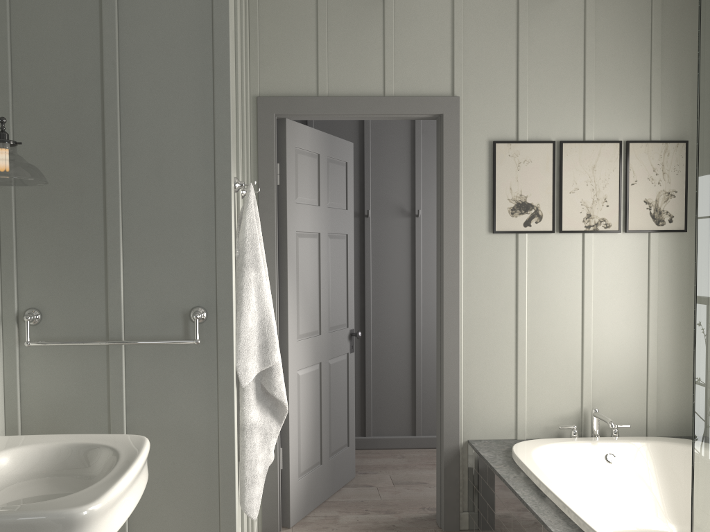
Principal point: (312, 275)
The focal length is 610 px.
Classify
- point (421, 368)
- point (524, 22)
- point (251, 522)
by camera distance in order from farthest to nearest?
point (421, 368) > point (524, 22) > point (251, 522)

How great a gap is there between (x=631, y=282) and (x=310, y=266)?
5.41 feet

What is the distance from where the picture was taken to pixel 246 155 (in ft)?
9.14

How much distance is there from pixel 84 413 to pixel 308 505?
1.67 meters

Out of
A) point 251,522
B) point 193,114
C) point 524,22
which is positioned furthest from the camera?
point 524,22

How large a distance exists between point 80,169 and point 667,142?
2.78 m

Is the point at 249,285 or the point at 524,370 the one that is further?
the point at 524,370

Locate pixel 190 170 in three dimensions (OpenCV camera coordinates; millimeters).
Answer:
(-402, -347, 2026)

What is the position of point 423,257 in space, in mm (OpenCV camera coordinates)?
(799, -131, 4403)

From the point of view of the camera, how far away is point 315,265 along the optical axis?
338 cm

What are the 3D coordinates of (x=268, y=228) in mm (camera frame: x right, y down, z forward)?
(-215, -235, 3036)

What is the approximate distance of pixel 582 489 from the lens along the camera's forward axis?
2.84 m

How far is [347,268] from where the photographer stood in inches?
147

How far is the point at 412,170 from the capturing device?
14.4ft

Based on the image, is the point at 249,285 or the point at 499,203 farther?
the point at 499,203

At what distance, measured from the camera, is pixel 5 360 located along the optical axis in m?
2.02

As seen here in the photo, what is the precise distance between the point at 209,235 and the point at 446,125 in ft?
5.09

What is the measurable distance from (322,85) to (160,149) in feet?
4.17

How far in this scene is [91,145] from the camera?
201 cm

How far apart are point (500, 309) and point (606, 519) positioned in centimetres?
105

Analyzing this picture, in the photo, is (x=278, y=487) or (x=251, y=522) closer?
(x=251, y=522)

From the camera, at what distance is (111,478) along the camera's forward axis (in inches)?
57.1

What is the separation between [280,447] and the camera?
3160mm
